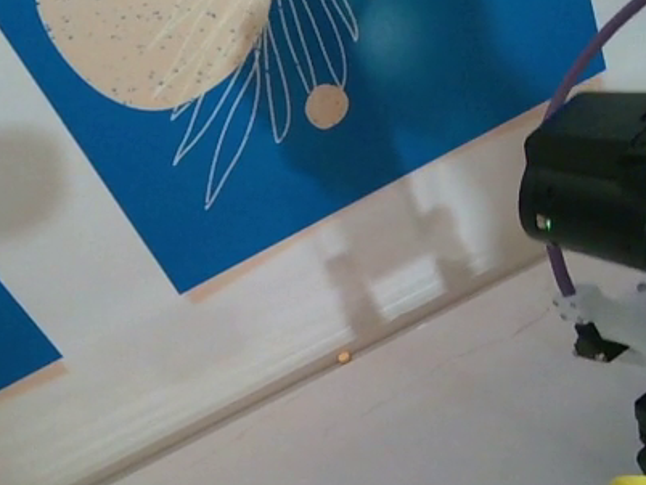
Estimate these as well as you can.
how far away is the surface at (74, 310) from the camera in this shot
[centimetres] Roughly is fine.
Roughly 54 centimetres.

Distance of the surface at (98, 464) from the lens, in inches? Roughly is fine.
Roughly 24 inches.

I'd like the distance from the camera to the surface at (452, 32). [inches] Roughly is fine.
Roughly 21 inches.

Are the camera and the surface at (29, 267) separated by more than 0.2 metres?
Yes.

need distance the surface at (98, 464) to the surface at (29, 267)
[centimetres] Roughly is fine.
Roughly 22 centimetres.

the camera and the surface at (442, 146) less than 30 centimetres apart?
No.

